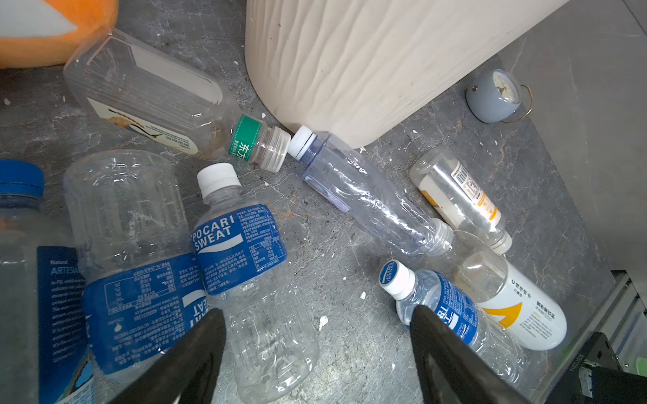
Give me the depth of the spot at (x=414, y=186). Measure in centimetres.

33.8 centimetres.

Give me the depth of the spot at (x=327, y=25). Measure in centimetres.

15.6 centimetres.

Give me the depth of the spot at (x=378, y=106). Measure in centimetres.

21.3 centimetres.

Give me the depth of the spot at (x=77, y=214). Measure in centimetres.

14.3 centimetres.

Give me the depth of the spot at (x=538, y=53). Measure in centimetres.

54.5 centimetres.

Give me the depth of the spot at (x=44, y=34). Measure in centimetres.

14.9 centimetres.

